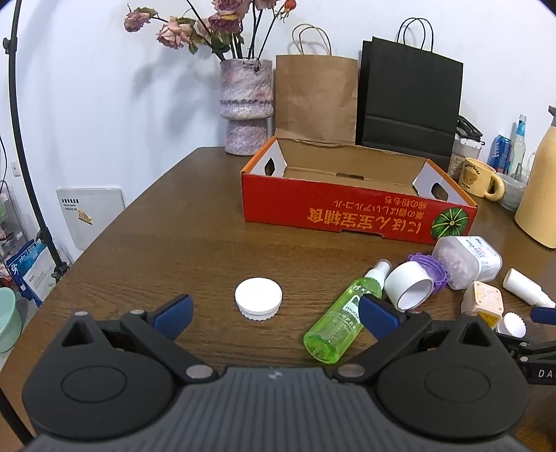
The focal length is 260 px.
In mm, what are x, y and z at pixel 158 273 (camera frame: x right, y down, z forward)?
(-129, 46, 262)

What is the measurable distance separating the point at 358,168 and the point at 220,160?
12.21 inches

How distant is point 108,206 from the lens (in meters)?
0.86

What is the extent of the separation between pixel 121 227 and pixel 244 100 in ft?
1.25

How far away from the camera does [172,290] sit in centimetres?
24.2

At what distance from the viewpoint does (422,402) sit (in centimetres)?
4.2

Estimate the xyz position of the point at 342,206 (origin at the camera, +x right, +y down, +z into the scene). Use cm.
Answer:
(8.2, -3.1, 31.4)

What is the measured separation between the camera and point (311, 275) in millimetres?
271

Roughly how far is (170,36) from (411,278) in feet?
1.85

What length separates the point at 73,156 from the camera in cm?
76.2

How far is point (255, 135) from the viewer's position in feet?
1.97

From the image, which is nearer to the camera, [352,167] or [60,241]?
[352,167]

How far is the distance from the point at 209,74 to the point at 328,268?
62.8 centimetres

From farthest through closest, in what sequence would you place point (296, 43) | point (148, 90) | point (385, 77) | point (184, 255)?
point (148, 90) → point (296, 43) → point (385, 77) → point (184, 255)

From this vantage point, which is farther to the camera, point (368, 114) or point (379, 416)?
point (368, 114)

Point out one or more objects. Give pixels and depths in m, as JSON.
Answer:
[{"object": "table", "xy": [146, 243], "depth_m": 0.305}, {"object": "flat white lid", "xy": [258, 300], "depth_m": 0.217}]

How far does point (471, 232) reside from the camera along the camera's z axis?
36.1 centimetres

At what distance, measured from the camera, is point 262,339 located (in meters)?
0.20
